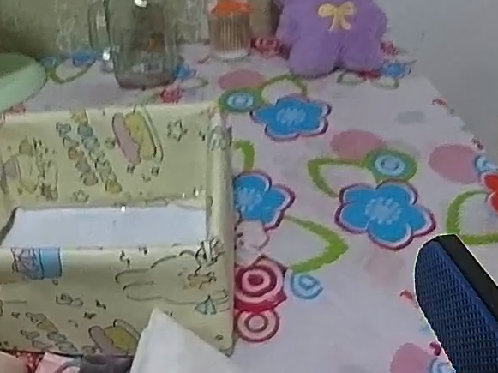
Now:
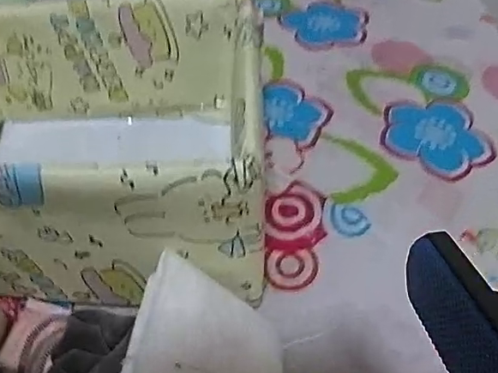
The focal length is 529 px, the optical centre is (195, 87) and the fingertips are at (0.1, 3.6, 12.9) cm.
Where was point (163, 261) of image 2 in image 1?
[153, 317]
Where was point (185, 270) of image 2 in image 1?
[170, 324]
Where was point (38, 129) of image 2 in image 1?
[46, 215]
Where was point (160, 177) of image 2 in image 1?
[149, 255]
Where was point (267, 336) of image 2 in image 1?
out of view
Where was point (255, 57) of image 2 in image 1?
[222, 158]
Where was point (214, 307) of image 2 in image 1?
[193, 352]
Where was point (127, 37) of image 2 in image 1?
[119, 140]
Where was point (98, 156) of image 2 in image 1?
[99, 239]
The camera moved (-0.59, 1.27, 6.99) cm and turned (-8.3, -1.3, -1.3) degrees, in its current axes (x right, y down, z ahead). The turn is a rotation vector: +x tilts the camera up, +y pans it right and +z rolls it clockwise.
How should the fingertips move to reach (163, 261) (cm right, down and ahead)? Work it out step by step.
In image 1: (153, 317)
Lens distortion: too large to triangulate
Depth by eye: about 20.5 cm
Right of the camera: about -1.3 cm
Down from the camera: about 7.0 cm
Offset = (right, down, depth) - fingertips = (-1.3, 7.0, 20.5) - (0.1, 3.6, 12.9) = (-1.4, 3.4, 7.6) cm
Between the fingers? no
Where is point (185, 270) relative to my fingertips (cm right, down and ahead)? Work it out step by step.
In image 1: (170, 324)
Lens distortion: too large to triangulate
Depth by eye: about 20.3 cm
Right of the camera: about -0.4 cm
Down from the camera: about 7.3 cm
Offset = (right, down, depth) - fingertips = (-0.4, 7.3, 20.3) - (0.1, 3.6, 12.9) = (-0.5, 3.7, 7.4) cm
Between the fingers? no
